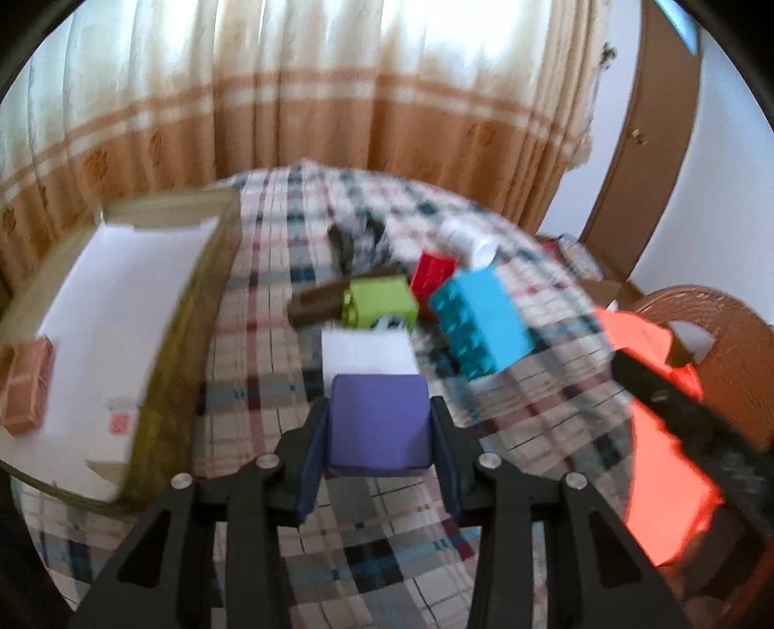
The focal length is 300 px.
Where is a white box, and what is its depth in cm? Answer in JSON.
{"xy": [368, 351], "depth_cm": 16.4}
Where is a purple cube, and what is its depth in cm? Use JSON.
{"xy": [380, 424], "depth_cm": 10.4}
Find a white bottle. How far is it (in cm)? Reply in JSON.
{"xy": [469, 242], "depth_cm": 25.3}
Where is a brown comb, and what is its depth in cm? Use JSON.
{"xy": [320, 303], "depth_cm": 19.7}
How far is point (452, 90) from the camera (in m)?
0.503
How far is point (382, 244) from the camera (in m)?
0.233
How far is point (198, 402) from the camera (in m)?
0.148
